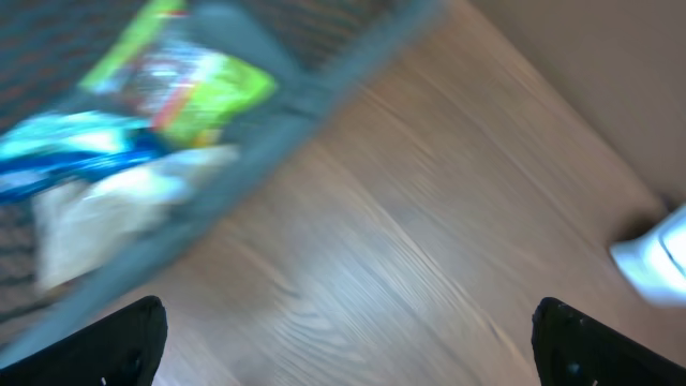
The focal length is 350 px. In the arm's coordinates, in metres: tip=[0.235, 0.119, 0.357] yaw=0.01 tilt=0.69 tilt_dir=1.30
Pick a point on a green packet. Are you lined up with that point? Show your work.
Green packet: pixel (187, 85)
Going straight down, the gripper lands at: (280, 275)
Error right in the image ~ -0.126 m
Error up in the image ~ 0.231 m
Image right, in the arm's axes = (cos(yaw), sin(yaw)) = (cos(0.01), sin(0.01)) = (1.000, 0.010)
Image up, in the arm's axes = (-sin(yaw), cos(yaw)) = (-0.010, 1.000)
Move = error right * image right + error up * image up = -0.126 * (1.000, 0.010) + 0.231 * (-0.010, 1.000) = (-0.128, 0.230) m
Goal = tip + move = (0.235, 0.119) + (-0.128, 0.230) = (0.107, 0.349) m
Length of the move = sqrt((-0.128)**2 + 0.230**2) = 0.263 m
Lined up (within 0.02 m)? 0.263 >= 0.02, so no
